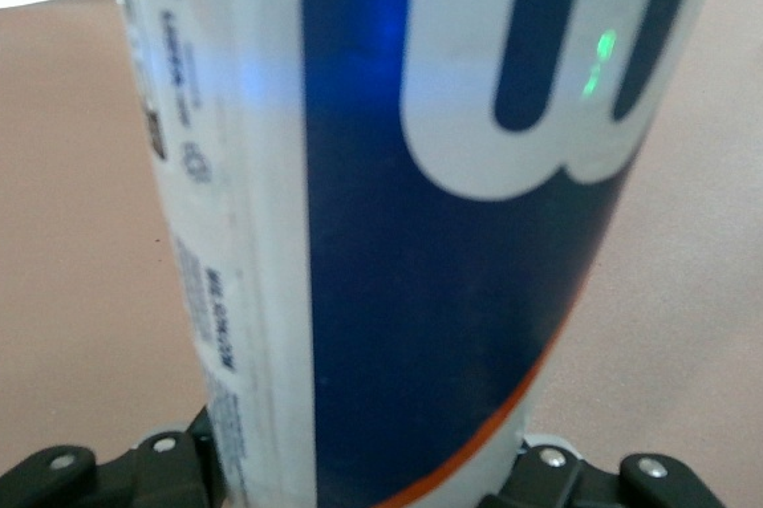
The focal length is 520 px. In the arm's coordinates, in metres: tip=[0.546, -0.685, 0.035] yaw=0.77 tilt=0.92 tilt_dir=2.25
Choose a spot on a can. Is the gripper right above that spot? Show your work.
Can: pixel (402, 92)
Going straight down, the gripper lands at: (351, 463)
Gap right in the image ≈ -0.002 m
Gap up in the image ≈ -0.033 m (as if seen from straight overhead; perspective puts the point's pixel above the landing spot)
Image right, in the arm's axes = (cos(yaw), sin(yaw)) = (cos(0.77), sin(0.77)) = (0.718, 0.696)
Image up, in the arm's axes = (-sin(yaw), cos(yaw)) = (-0.696, 0.718)
Move = gap right * image right + gap up * image up = -0.002 * (0.718, 0.696) + (-0.033) * (-0.696, 0.718) = (0.022, -0.025) m
New position = tip + move = (0.546, -0.685) + (0.022, -0.025) = (0.568, -0.710) m
Distance to move = sqrt(0.022^2 + (-0.025)^2) = 0.033 m
Lined up (within 0.02 m)? 0.033 >= 0.02, so no
